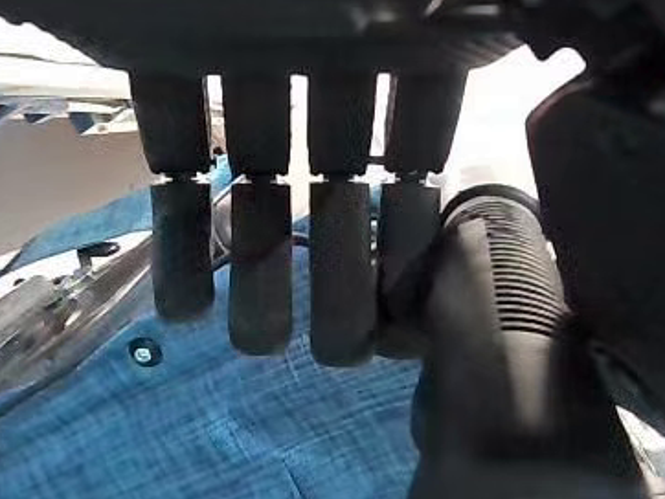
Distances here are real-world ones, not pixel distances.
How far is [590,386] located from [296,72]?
6.0 cm

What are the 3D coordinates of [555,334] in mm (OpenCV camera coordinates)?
(31, 12, 78)

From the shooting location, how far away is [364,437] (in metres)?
0.264

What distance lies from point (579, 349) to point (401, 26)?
0.050 metres

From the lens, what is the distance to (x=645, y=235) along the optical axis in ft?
0.208

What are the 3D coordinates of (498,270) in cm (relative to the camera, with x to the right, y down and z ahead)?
(2.7, 0.3, 9.0)

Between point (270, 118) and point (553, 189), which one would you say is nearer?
point (553, 189)

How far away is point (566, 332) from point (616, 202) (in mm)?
23

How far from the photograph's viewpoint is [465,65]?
8.6cm

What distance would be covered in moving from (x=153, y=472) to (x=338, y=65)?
25.3 centimetres

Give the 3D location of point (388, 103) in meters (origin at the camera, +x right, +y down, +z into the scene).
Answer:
(0.011, -0.029, 0.114)

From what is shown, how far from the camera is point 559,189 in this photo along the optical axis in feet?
0.219

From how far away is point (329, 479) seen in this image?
0.260m

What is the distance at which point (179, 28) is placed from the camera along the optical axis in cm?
7.1

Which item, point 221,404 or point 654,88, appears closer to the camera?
point 654,88

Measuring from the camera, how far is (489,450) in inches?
2.58

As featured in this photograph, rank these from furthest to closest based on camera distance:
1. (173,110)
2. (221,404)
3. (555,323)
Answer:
(221,404), (173,110), (555,323)

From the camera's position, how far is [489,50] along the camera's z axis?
0.082 meters

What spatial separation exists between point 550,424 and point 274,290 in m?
0.067

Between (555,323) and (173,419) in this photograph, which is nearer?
(555,323)

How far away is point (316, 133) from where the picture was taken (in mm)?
113

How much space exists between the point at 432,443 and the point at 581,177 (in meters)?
0.036

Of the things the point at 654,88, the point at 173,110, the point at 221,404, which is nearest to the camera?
the point at 654,88
